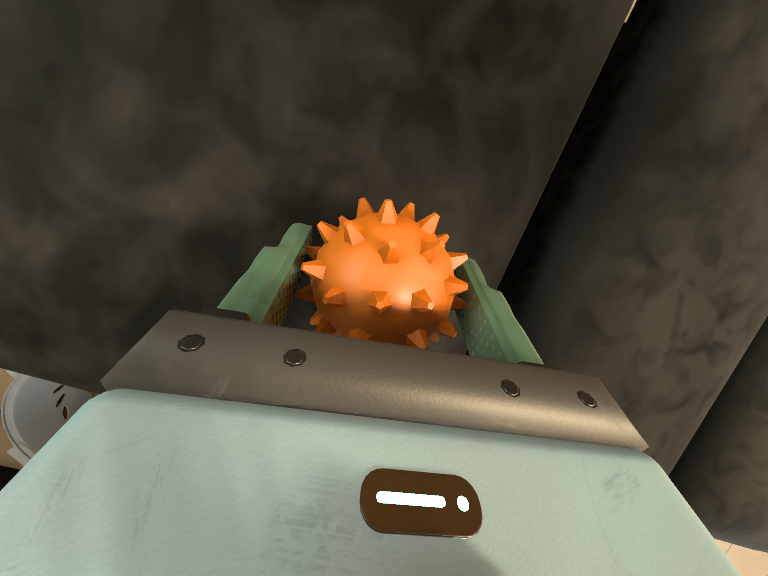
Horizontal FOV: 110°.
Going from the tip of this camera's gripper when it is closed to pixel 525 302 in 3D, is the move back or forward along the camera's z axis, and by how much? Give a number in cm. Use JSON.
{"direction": "forward", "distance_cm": 8.1}

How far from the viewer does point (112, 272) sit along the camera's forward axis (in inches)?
6.20

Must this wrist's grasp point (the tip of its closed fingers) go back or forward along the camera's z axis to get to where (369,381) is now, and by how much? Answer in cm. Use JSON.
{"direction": "back", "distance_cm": 9.4}

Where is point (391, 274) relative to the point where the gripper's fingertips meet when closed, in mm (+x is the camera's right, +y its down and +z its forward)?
(3, 12, -53)

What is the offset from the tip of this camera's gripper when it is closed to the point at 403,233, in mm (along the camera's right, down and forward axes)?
(7, -4, -47)

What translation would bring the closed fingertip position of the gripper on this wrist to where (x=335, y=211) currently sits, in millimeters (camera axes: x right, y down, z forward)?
(-30, -29, 14)

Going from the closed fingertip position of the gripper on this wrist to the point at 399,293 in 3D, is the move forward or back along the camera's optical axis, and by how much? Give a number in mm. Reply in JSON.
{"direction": "back", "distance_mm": 53}

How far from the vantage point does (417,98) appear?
160mm

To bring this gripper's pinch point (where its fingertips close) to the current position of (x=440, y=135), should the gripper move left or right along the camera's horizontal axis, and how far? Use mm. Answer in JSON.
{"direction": "right", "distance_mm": 34}

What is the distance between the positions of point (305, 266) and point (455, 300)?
0.225 ft

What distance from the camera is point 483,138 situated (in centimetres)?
16.9

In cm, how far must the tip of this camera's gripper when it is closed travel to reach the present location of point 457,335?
9.1

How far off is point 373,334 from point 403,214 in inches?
2.26

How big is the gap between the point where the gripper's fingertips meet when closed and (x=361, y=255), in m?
0.052

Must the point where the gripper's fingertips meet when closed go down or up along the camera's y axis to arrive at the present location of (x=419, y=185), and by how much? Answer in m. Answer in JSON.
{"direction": "up", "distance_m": 0.046}

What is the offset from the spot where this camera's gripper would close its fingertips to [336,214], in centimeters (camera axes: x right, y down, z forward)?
(-2.9, -2.7, 1.4)

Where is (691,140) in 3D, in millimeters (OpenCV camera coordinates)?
(216, -104, 192)

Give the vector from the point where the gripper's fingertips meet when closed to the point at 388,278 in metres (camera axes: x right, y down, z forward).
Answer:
(0.001, 0.014, -0.054)

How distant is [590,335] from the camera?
0.690ft

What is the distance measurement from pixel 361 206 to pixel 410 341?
0.062 m
